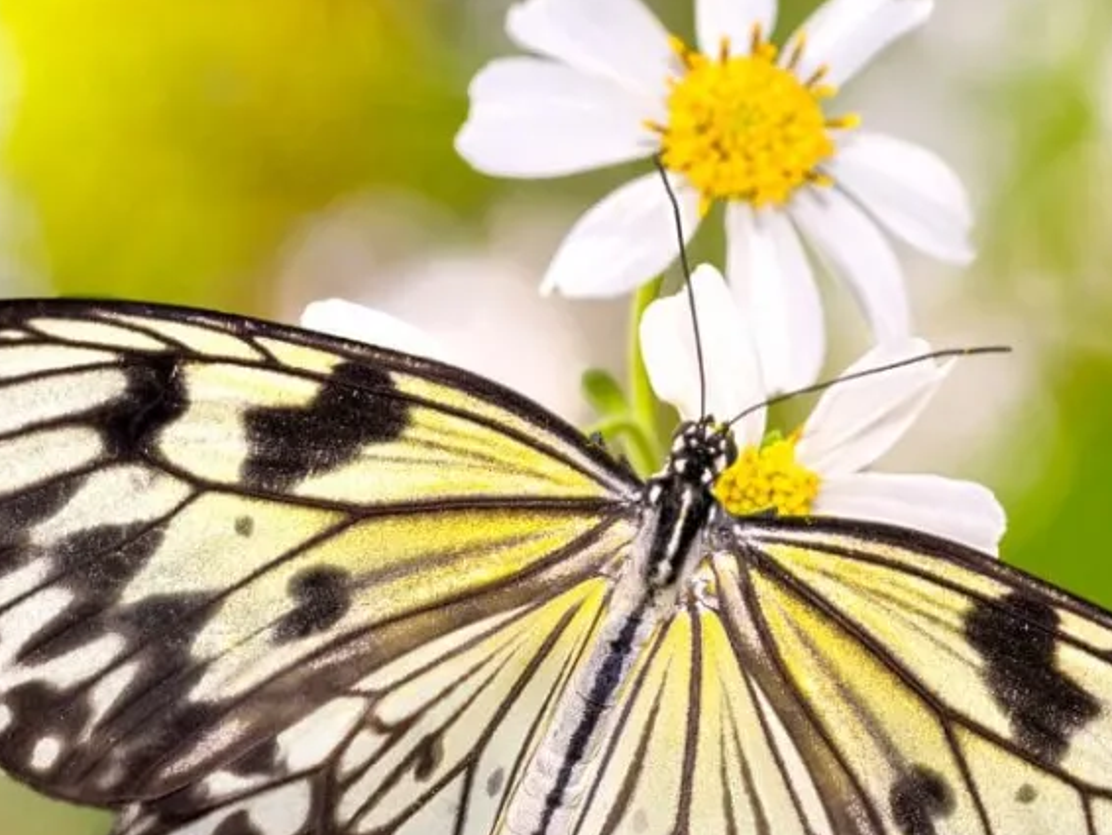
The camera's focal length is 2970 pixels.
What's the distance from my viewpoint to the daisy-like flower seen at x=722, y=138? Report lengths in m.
0.213
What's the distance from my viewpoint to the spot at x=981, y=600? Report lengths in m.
0.185
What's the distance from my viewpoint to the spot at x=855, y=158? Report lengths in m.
0.218
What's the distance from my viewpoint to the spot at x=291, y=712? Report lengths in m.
0.192
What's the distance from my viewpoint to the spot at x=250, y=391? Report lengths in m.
0.190
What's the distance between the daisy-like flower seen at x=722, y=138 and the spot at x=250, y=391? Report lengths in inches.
1.7
